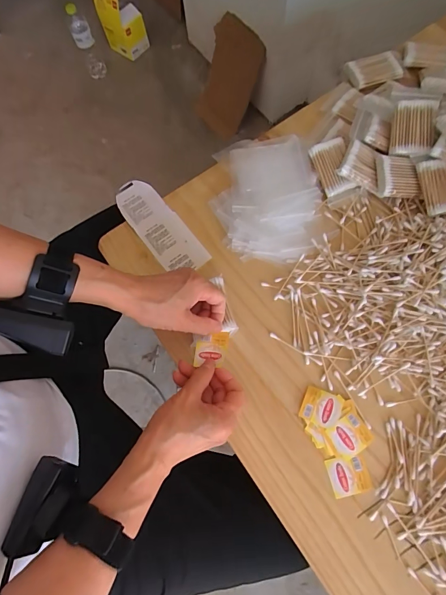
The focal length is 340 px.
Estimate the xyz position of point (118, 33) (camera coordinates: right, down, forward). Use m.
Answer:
(-0.341, -0.855, 1.098)

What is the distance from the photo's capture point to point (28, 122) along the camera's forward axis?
3.794ft

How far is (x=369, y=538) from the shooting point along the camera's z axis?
351mm

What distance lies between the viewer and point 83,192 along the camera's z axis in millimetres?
1063

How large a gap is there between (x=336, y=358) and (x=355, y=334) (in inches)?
1.46

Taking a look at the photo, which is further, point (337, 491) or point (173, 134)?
point (173, 134)

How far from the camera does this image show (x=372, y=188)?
1.473 feet

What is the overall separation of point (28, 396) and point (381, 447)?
0.374 meters

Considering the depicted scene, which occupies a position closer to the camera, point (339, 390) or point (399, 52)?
point (339, 390)

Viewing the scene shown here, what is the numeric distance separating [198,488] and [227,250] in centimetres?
29.2

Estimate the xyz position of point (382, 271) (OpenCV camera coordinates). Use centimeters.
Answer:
(19.7, -3.3, 41.8)

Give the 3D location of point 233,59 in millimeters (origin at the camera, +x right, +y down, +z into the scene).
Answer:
(29, -651, 927)

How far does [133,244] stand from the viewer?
1.548 feet

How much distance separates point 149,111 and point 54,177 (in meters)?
0.370

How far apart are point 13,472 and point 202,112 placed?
3.596 ft

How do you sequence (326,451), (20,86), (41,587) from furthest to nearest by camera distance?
1. (20,86)
2. (326,451)
3. (41,587)

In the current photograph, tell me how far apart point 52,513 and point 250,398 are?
0.719 feet

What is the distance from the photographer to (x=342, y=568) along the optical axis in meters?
0.342

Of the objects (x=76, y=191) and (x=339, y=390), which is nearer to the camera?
(x=339, y=390)

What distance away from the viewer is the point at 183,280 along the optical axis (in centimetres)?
35.4

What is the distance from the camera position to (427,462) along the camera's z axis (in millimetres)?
361

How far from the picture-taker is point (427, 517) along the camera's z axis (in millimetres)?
346

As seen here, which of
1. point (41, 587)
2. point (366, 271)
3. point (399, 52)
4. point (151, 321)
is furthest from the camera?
point (399, 52)
